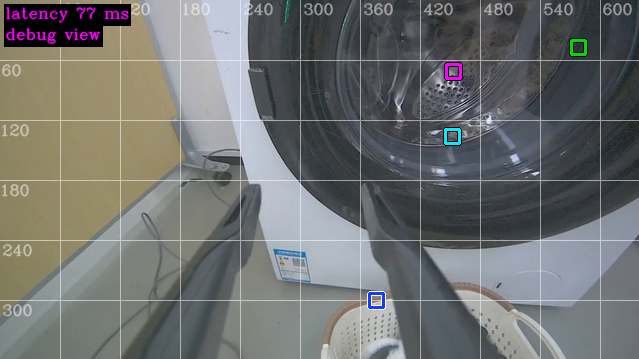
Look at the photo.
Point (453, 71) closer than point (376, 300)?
Yes.
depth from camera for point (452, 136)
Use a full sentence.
Judging by eye, point (452, 136) is 0.368 m from the camera.
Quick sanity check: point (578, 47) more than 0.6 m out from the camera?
No.
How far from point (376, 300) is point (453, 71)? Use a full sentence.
The distance of point (453, 71) from point (376, 300) is about 0.353 m.
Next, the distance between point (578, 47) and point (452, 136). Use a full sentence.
The 3D distance between point (578, 47) and point (452, 136) comes to 0.170 m.
